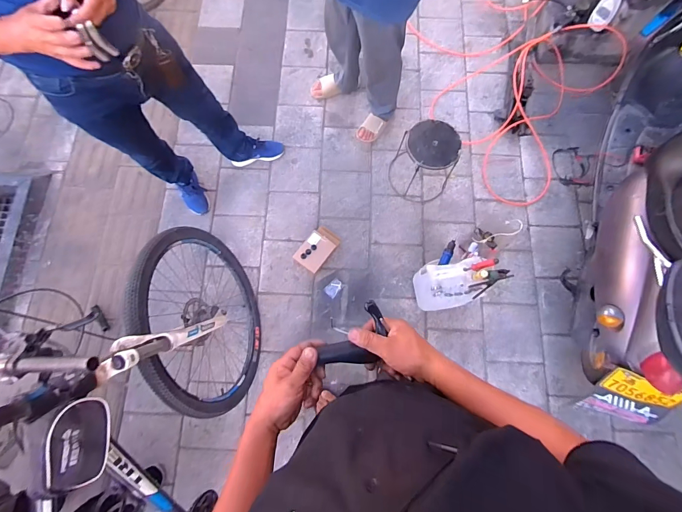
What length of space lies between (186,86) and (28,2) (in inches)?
18.72

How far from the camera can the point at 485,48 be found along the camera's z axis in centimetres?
191.7

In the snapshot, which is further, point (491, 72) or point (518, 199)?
point (491, 72)

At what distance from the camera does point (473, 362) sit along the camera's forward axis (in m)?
1.486

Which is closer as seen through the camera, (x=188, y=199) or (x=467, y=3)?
(x=188, y=199)

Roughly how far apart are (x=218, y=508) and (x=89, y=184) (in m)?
1.714

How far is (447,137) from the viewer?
1467 mm

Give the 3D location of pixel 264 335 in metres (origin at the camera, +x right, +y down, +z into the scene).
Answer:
(-0.321, 0.333, 1.477)

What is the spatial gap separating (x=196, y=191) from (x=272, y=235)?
399mm

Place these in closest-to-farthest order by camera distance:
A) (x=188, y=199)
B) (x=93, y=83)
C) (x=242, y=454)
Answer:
(x=242, y=454) → (x=93, y=83) → (x=188, y=199)

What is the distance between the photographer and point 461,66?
1.886 m

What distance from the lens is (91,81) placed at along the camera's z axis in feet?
3.094

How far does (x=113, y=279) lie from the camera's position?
5.116 feet

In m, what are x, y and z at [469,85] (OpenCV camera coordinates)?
(0.681, -0.901, 1.870)

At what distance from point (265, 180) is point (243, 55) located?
0.743 metres

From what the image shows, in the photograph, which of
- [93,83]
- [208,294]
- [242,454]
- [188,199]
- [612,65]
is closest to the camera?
[242,454]

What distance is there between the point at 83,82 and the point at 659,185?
1.644 m

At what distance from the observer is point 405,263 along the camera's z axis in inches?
63.65

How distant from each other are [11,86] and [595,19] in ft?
9.881

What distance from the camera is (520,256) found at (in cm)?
159.6

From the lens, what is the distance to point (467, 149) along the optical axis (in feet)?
5.823

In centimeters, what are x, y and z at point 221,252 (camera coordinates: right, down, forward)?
(-46.7, -1.4, 137.5)
